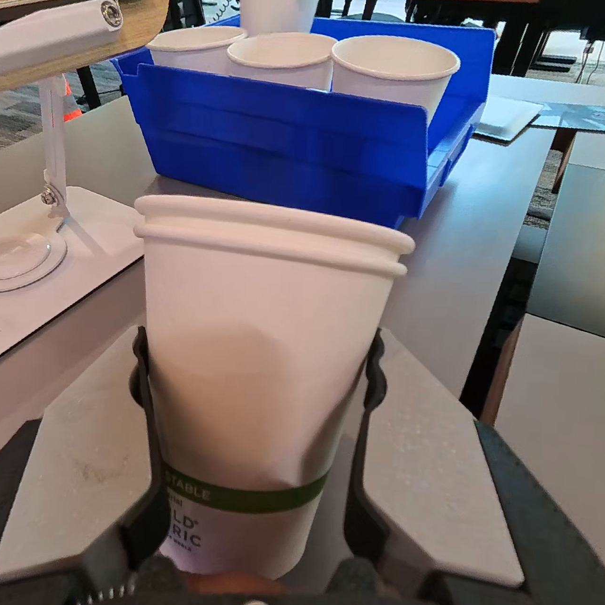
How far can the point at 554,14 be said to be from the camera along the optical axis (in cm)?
33.1

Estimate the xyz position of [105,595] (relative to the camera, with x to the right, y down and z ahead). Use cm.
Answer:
(-3.4, 5.1, 5.5)

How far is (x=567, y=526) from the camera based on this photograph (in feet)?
0.219

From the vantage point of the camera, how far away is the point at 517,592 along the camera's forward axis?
0.055 metres

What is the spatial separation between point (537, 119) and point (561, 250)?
0.279 m

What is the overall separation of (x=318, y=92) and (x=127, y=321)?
8.17 inches

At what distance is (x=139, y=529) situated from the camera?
6.0 centimetres

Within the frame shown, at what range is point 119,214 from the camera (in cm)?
36.1

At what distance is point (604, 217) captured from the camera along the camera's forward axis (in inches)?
14.98

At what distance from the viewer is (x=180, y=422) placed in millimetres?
105

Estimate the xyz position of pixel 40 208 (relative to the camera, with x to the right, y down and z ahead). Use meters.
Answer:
(-0.258, -0.088, 0.362)

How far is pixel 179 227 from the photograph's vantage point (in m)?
0.092

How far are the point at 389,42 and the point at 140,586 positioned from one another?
378 mm

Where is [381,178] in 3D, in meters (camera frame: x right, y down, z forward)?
(0.055, -0.088, 0.315)

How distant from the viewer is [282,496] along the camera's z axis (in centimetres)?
11.1
